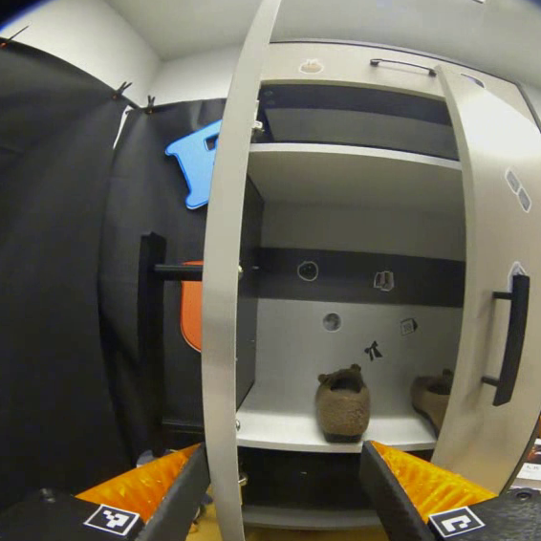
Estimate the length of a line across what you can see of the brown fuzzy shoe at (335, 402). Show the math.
True size ≈ 8.1 cm
Edges: (315, 402), (369, 402)
Size in pixels = 369 - 315 = 54 px
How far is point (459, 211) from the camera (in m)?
0.538
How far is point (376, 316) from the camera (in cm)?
64.5
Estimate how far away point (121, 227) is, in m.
1.046
